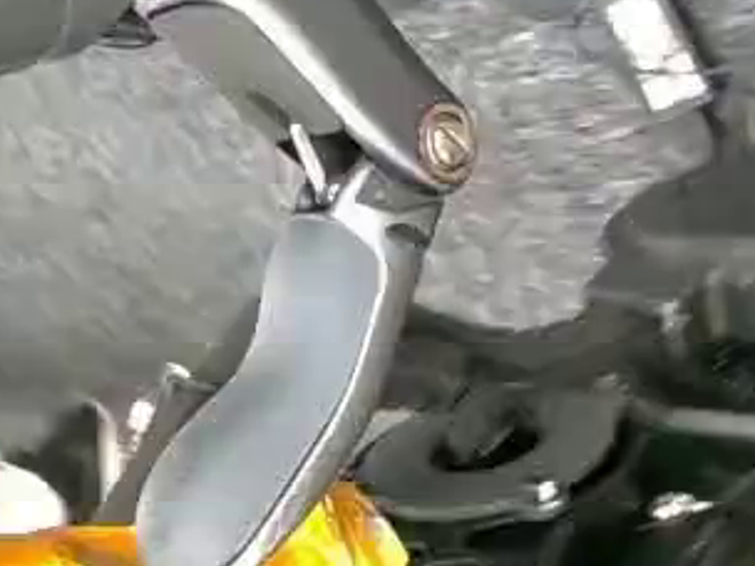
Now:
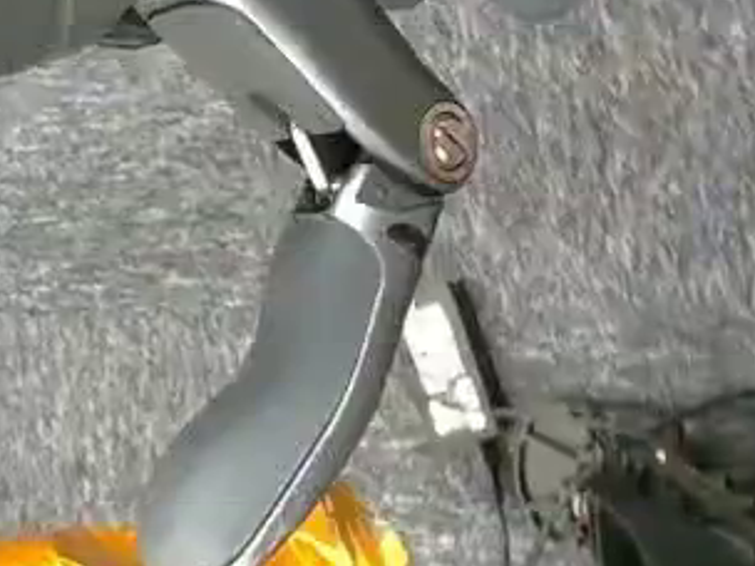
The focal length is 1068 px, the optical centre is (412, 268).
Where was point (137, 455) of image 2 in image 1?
hidden
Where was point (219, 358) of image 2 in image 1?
hidden
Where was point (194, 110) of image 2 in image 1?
out of view
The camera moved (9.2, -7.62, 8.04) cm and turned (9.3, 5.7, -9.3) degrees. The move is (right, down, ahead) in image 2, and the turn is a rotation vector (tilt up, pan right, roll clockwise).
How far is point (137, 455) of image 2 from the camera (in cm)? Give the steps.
Same point in image 1: hidden, so can't triangulate
Estimated depth ≈ 89.2 cm
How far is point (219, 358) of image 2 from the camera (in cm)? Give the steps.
Same point in image 1: hidden, so can't triangulate
Estimated depth ≈ 84.5 cm
